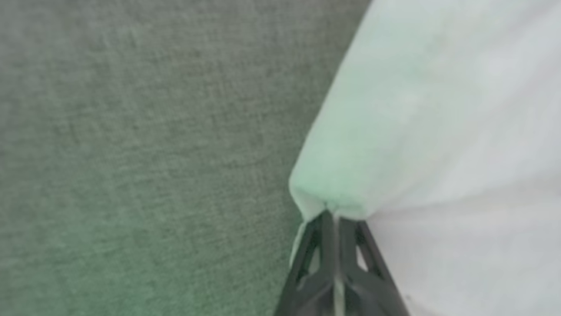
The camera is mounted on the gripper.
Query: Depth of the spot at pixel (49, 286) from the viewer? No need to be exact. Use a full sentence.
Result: The spot at pixel (49, 286) sits 10 centimeters from the camera.
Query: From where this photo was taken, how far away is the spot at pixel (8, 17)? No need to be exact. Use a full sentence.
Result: In camera coordinates, the spot at pixel (8, 17) has a depth of 9 centimeters.
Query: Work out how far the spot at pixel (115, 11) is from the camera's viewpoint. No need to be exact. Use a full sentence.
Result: The depth of the spot at pixel (115, 11) is 9 centimeters.
